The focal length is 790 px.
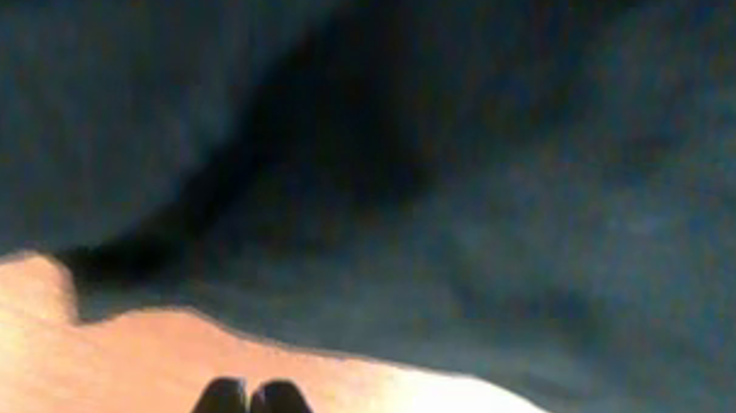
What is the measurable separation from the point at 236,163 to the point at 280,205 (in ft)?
0.051

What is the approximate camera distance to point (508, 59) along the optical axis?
0.187 meters

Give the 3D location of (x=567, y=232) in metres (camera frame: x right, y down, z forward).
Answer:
(0.047, 0.006, 0.199)

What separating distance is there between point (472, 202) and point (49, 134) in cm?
11.1

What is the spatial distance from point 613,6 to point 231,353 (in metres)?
0.133

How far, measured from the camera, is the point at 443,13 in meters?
0.184

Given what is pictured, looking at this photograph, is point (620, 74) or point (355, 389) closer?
point (620, 74)

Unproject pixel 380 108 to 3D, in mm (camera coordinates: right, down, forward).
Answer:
(3, -24, 193)

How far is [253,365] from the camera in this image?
8.79 inches

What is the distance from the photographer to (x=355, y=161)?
0.651ft

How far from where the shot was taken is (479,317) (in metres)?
0.209

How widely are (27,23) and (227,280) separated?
8.5cm

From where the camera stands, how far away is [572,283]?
203 mm

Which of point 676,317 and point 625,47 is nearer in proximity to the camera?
point 625,47

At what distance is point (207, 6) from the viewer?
0.184 m

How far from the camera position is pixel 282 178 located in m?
0.201

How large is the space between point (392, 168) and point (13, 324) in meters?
0.122

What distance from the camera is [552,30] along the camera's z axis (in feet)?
0.603

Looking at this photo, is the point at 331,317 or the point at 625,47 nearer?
the point at 625,47

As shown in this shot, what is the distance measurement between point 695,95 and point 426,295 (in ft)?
0.256

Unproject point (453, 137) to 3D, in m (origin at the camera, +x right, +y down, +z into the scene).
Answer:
(0.020, -0.017, 0.194)
